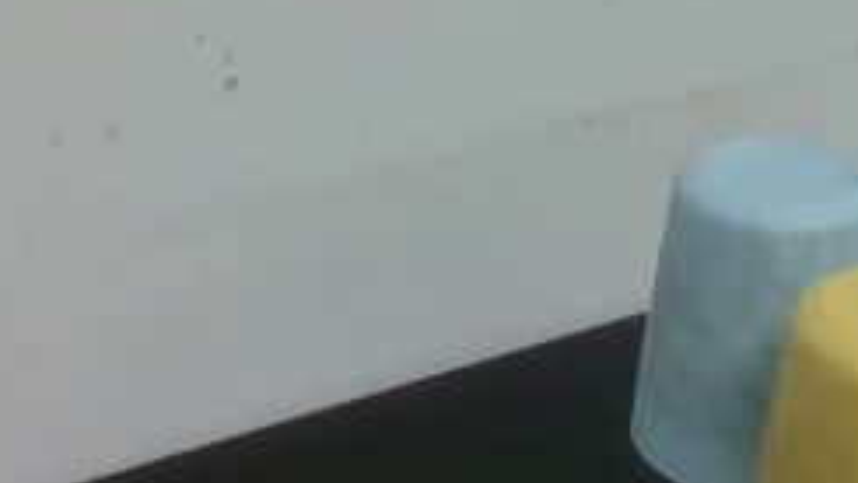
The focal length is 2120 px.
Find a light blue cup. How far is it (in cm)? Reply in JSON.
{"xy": [768, 218], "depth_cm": 56.3}
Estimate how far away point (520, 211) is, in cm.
76.9
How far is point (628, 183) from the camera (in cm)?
79.0
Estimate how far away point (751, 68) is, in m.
0.801
